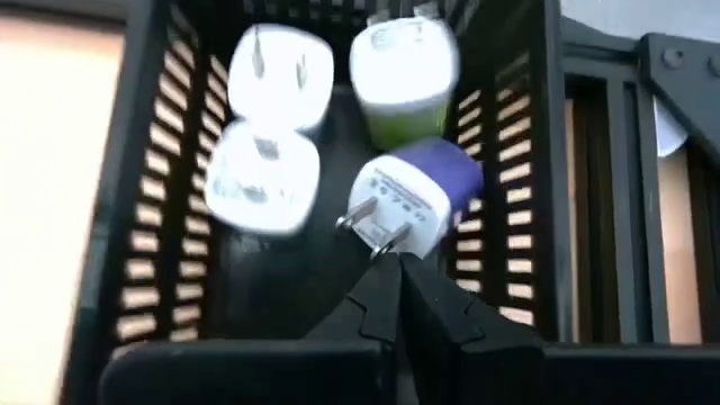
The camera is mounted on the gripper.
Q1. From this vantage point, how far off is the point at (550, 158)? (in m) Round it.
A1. Around 0.09 meters

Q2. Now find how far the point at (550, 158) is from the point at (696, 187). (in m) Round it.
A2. Around 0.12 meters

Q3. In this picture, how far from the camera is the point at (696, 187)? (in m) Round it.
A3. Around 0.16 meters

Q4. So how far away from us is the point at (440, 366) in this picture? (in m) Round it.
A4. Around 0.07 meters

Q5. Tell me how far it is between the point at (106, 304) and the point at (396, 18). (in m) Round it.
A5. Around 0.11 meters

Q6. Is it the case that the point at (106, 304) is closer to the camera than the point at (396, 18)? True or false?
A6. True

